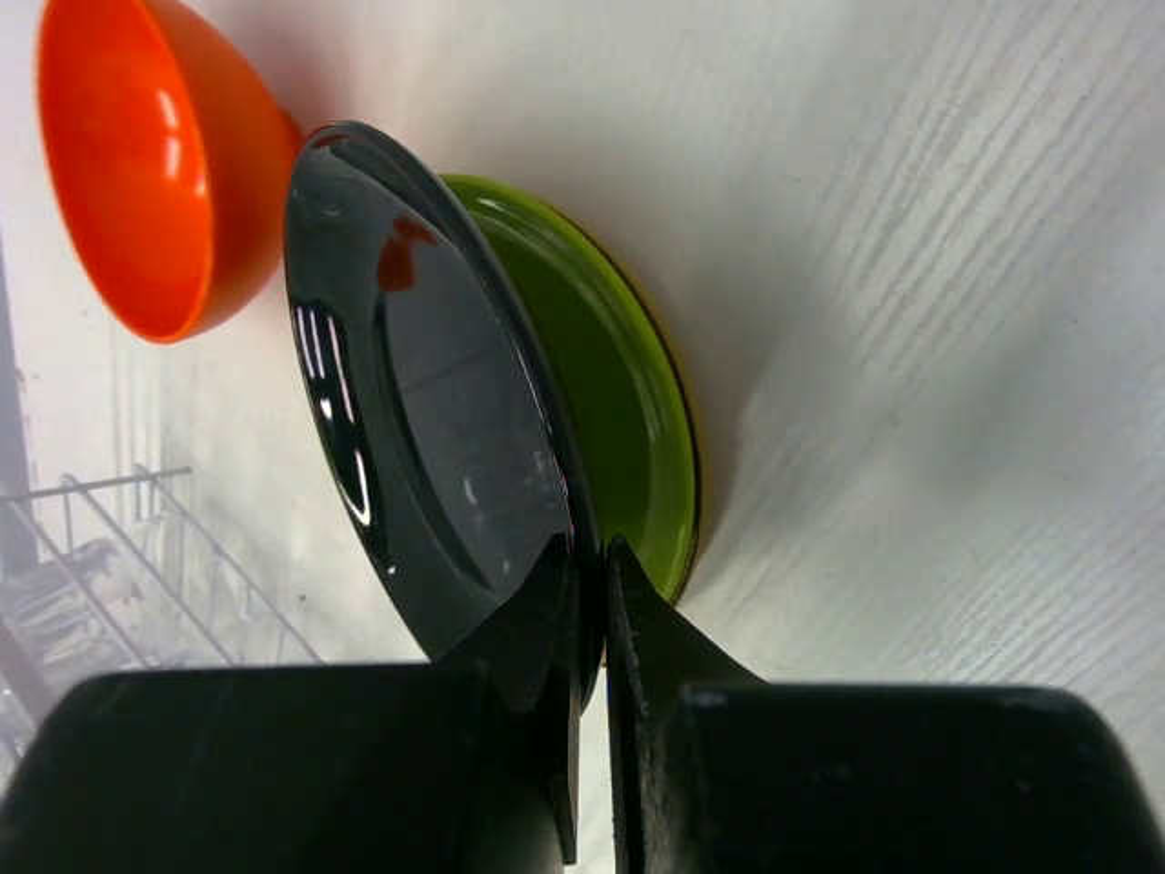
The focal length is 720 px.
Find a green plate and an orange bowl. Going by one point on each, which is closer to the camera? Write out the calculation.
Green plate: pixel (596, 332), depth ≈ 17.3 cm
Orange bowl: pixel (172, 146), depth ≈ 25.6 cm
Depths: 17.3 < 25.6
Answer: green plate
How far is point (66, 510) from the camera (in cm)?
52.8
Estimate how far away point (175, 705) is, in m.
0.03
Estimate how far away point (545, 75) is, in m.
0.19
